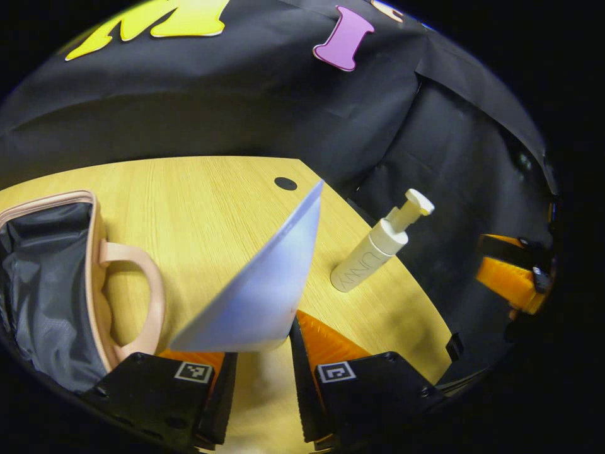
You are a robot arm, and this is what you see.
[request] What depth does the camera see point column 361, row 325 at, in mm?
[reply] 255mm
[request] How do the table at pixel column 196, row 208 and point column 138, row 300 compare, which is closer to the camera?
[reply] point column 138, row 300
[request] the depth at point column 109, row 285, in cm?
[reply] 13.7cm
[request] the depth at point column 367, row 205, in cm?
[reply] 79.5cm
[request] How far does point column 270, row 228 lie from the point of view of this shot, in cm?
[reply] 33.0cm
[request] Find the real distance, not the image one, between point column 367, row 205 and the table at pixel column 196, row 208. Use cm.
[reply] 67.4cm
